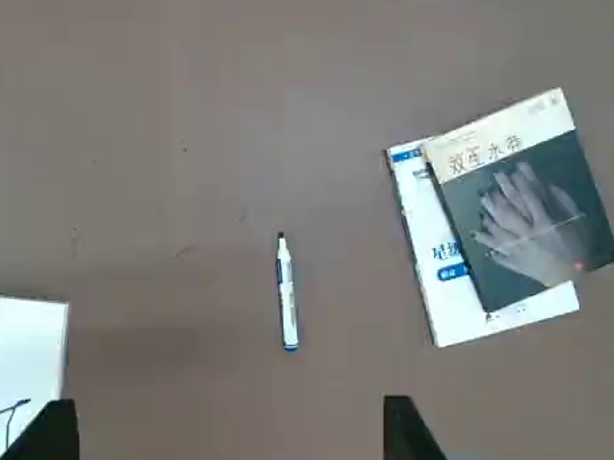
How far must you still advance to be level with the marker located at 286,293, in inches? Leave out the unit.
17

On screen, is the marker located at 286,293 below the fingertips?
no

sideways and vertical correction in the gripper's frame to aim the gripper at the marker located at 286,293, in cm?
3 to the right, 8 down

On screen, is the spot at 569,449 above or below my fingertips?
below

